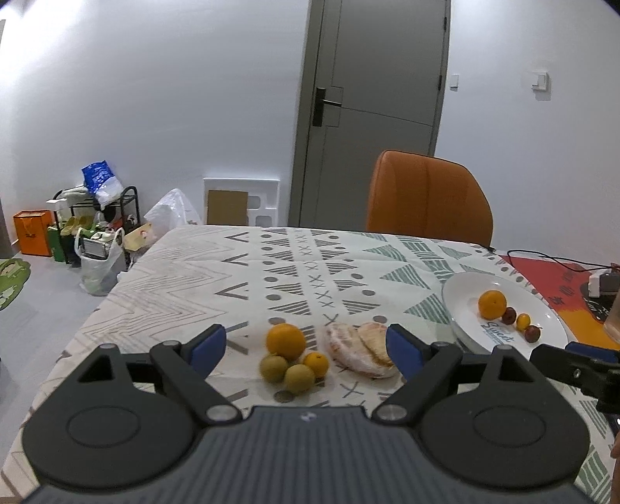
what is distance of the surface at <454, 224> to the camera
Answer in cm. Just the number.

87.5

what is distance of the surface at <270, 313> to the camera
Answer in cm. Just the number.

32.9

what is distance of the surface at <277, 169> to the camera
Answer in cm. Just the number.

168.7

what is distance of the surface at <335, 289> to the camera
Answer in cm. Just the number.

38.3

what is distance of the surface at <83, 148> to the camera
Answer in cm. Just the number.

143.6

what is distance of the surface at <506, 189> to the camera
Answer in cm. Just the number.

109.2

